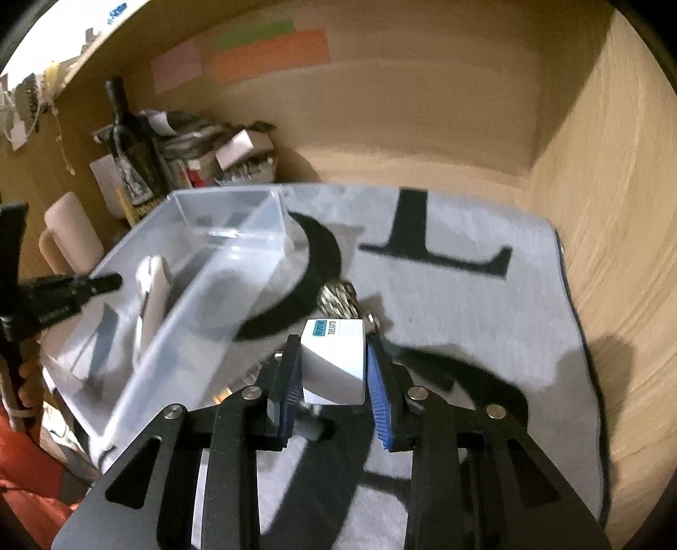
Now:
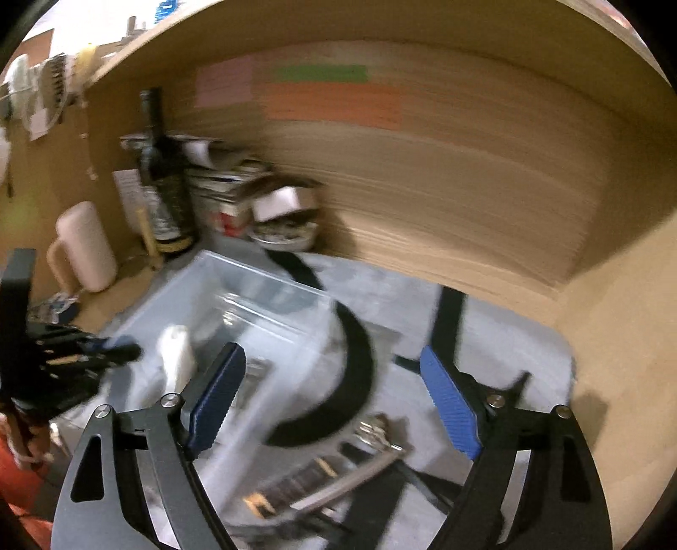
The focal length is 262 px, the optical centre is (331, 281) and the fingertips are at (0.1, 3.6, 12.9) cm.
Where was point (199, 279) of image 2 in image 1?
[169, 217]
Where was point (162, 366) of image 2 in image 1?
[140, 292]
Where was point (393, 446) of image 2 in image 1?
[366, 318]
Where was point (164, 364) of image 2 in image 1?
[142, 288]
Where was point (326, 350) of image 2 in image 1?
[291, 251]
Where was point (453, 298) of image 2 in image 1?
[415, 196]
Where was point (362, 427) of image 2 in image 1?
[324, 296]
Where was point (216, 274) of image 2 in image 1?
[184, 209]
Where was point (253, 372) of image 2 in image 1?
[221, 281]
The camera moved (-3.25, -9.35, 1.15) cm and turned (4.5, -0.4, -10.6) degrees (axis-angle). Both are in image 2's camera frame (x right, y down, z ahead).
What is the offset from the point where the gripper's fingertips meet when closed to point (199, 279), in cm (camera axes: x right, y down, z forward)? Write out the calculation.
In image 1: (169, 217)
Lens distortion: too large to triangulate
Depth by eye ~ 27.6 cm
Right of the camera ~ -15.4 cm
Down from the camera ~ -0.1 cm
From the fingertips = (right, down, depth) - fingertips = (-15.4, -0.1, 27.6) - (0.1, 3.6, 12.9) = (-15.5, -3.7, 14.7) cm
Is that point where the fingertips would close? no
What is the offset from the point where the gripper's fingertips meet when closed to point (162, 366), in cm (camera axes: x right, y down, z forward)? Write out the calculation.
In image 1: (140, 292)
Lens distortion: too large to triangulate
Depth by eye ~ 24.1 cm
Right of the camera ~ -19.3 cm
Down from the camera ~ 9.8 cm
From the fingertips = (right, down, depth) - fingertips = (-19.3, 9.8, 24.1) - (0.1, 3.6, 12.9) = (-19.4, 6.2, 11.2) cm
Is that point where the fingertips would close? no
